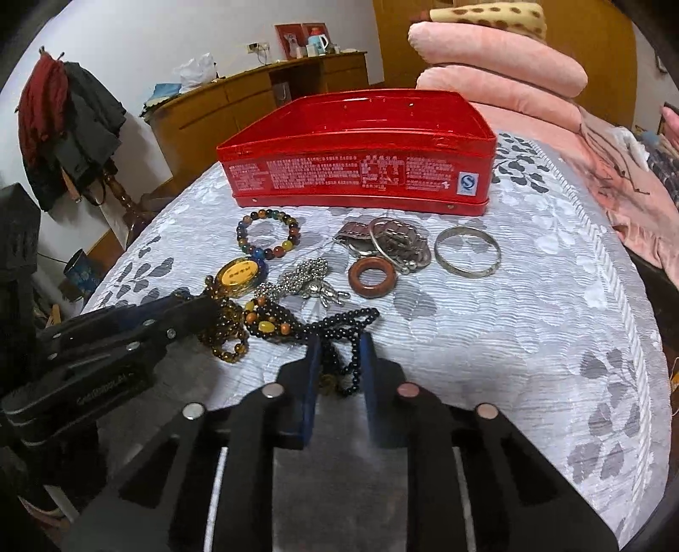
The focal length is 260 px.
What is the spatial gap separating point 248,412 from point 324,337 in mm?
74

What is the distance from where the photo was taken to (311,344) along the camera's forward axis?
10.8 cm

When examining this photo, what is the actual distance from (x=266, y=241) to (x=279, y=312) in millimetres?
83

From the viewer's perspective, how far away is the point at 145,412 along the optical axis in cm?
11.6

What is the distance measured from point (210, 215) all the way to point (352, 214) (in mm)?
161

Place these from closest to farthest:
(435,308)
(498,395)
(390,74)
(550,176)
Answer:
(498,395), (435,308), (550,176), (390,74)

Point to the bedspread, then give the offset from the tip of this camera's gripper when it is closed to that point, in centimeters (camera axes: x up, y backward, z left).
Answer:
[530, 340], offset (0.2, 1.3, -10.6)

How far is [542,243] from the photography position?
0.525 feet

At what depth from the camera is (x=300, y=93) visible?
186.4 centimetres

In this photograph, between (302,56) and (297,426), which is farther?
(302,56)

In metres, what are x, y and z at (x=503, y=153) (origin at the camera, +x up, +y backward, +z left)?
(0.167, -0.269, -0.217)

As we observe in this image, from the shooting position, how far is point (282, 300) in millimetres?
163

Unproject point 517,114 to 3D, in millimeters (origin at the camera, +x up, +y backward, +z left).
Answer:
(548, -586, -589)

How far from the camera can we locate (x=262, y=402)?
0.228 ft

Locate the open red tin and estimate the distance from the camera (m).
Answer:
(360,161), 0.183 m

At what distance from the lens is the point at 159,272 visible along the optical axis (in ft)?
0.677

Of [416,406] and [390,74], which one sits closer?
[416,406]

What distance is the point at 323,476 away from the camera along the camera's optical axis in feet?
0.300

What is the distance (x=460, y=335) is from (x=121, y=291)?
299mm
